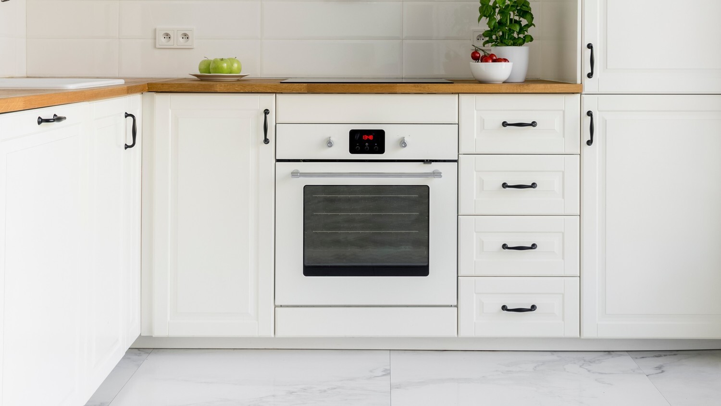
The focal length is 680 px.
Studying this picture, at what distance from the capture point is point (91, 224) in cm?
165

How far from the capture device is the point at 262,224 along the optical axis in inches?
84.0

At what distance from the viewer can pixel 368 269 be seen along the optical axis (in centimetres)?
215

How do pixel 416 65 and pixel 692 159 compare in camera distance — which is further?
pixel 416 65

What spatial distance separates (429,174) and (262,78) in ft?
3.09

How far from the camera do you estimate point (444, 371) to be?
211cm

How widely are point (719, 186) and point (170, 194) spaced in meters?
1.73

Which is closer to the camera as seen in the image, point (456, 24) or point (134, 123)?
point (134, 123)

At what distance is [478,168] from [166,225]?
100cm

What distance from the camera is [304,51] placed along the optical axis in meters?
2.70

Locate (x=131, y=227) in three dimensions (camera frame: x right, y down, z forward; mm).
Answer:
(-685, 74, 2023)

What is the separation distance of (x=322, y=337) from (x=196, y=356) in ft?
1.37

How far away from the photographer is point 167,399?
1.90 m

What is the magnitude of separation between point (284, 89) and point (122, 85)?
0.47m

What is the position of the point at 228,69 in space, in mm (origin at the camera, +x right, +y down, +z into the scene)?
(-470, -472, 2402)

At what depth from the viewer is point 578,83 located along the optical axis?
2.12 metres

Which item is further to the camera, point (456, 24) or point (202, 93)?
point (456, 24)

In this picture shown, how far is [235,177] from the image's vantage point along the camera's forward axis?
6.93 feet

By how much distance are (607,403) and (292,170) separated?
1.14m

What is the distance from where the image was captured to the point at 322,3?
2.69 metres

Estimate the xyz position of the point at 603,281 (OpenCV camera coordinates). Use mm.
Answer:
(780, 250, 2166)
